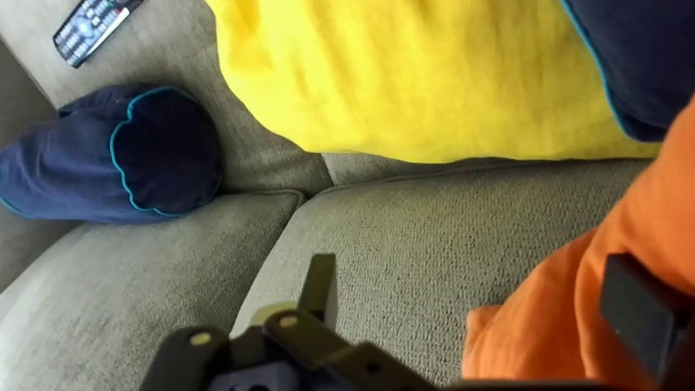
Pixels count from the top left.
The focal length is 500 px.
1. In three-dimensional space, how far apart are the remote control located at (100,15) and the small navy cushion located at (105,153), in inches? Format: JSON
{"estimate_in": 7.3}
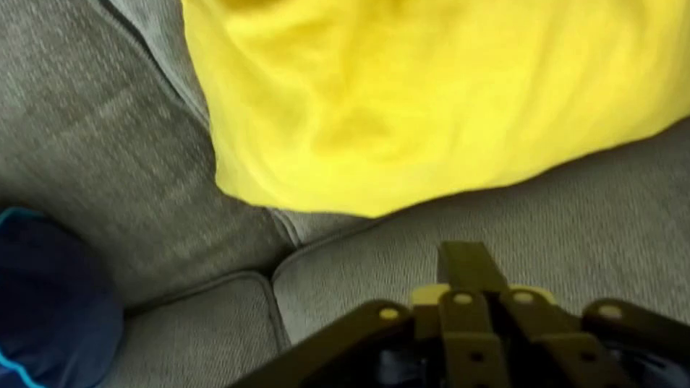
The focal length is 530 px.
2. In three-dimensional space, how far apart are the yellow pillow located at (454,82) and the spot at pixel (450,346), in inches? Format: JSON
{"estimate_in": 7.8}
